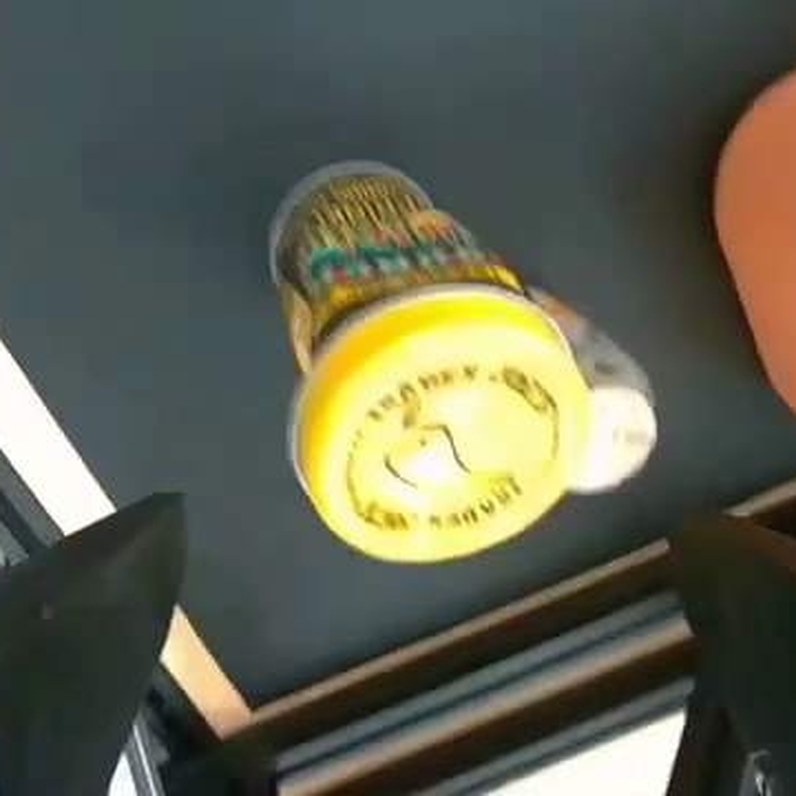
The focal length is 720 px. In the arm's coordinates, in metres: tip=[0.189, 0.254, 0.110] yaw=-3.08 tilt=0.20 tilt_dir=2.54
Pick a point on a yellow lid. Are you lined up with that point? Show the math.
Yellow lid: at (434, 432)
Going straight down, the gripper lands at: (419, 480)
Error right in the picture ≈ 0.003 m
Error up in the picture ≈ 0.009 m
Picture right, in the arm's axes = (cos(yaw), sin(yaw)) = (cos(-3.08), sin(-3.08)) = (-0.998, -0.062)
Picture up, in the arm's axes = (-sin(yaw), cos(yaw)) = (0.062, -0.998)
Move = error right × picture right + error up × picture up = 0.003 × (-0.998, -0.062) + 0.009 × (0.062, -0.998) = (-0.002, -0.009) m
Goal = tip + move = (0.189, 0.254) + (-0.002, -0.009) = (0.187, 0.245) m
Distance to move = √((-0.002)² + (-0.009)²) = 0.009 m
Lined up (within 0.02 m)? 0.009 < 0.02, so yes
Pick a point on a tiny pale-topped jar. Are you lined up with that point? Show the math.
Tiny pale-topped jar: at (613, 432)
Going straight down, the gripper lands at: (419, 480)
Error right in the picture ≈ 0.061 m
Error up in the picture ≈ -0.023 m (measured parallel to the ground, though from here the point appears above the landing spot)
Picture right, in the arm's axes = (cos(yaw), sin(yaw)) = (cos(-3.08), sin(-3.08)) = (-0.998, -0.062)
Picture up, in the arm's axes = (-sin(yaw), cos(yaw)) = (0.062, -0.998)
Move = error right × picture right + error up × picture up = 0.061 × (-0.998, -0.062) + (-0.023) × (0.062, -0.998) = (-0.062, 0.019) m
Goal = tip + move = (0.189, 0.254) + (-0.062, 0.019) = (0.127, 0.273) m
Distance to move = √((-0.062)² + 0.019²) = 0.065 m
Lined up (within 0.02 m)? 0.065 ≥ 0.02, so no
